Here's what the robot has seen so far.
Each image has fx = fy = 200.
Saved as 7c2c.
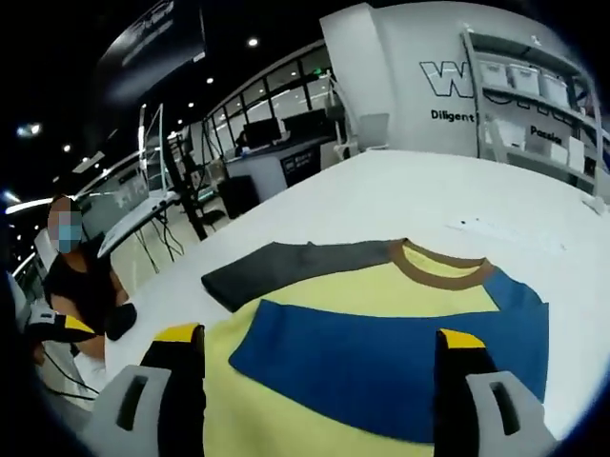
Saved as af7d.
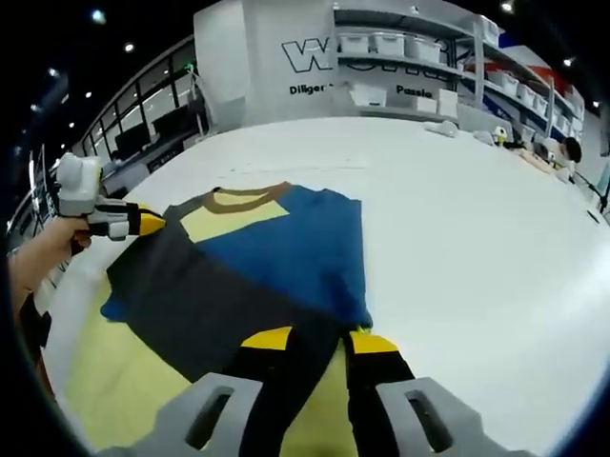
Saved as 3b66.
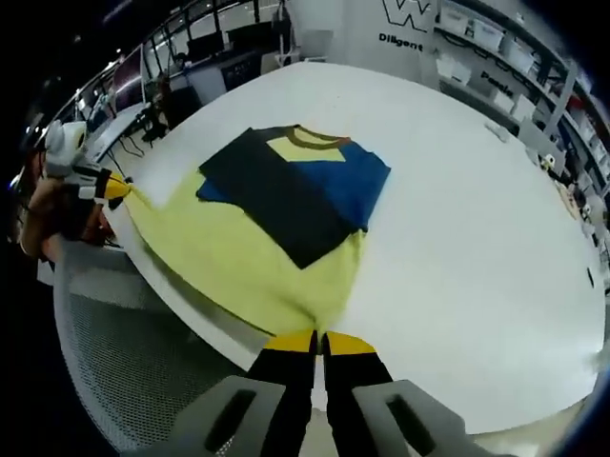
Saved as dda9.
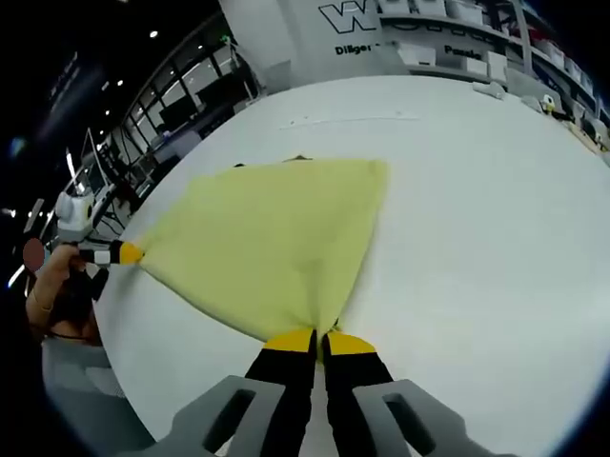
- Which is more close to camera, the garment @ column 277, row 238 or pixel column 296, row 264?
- Pixel column 296, row 264
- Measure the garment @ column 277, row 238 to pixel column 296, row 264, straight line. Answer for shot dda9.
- About 3.6cm
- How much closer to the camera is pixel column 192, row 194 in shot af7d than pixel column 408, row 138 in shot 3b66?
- 8.3cm
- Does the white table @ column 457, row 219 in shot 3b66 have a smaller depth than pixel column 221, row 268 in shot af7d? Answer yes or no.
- No
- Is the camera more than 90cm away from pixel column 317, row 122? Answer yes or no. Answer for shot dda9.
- No
